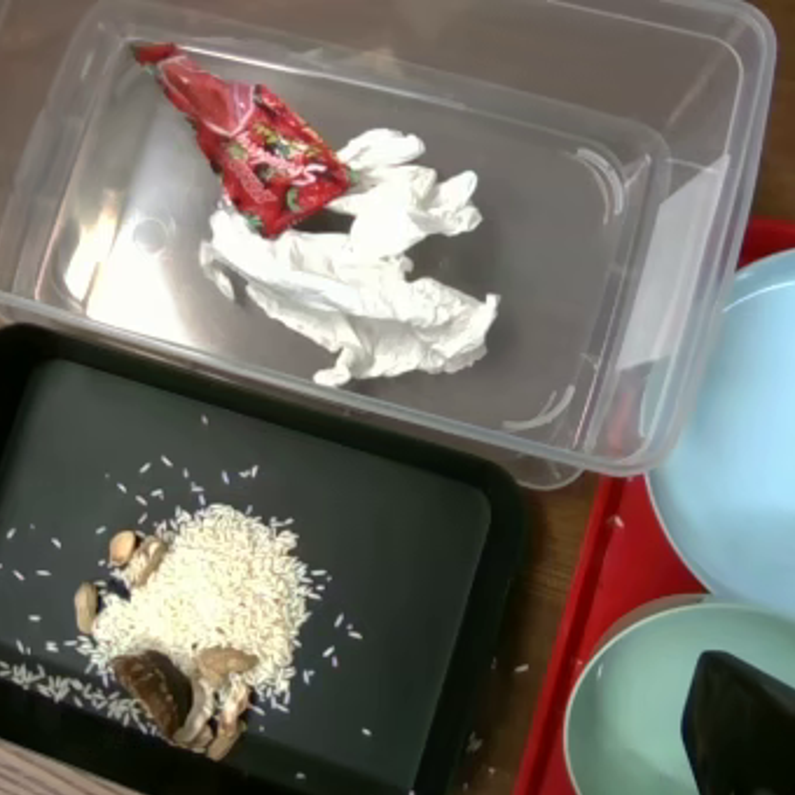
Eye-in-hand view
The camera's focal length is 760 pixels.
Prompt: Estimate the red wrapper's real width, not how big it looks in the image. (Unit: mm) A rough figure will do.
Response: Around 45 millimeters across.

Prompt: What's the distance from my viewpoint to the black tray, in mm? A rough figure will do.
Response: It's 393 millimeters away.

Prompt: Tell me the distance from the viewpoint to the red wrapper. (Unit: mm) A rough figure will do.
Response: Maybe 366 millimeters.

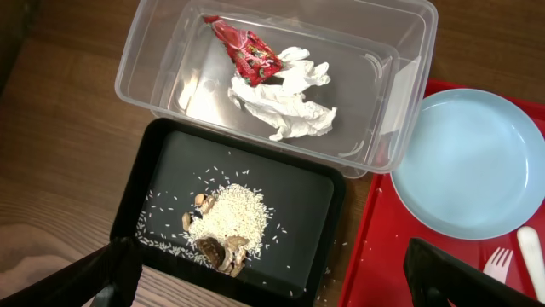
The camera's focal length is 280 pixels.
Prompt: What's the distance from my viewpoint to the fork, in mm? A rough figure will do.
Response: It's 333 millimeters away.

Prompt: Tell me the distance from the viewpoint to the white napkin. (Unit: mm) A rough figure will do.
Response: Maybe 349 millimeters.

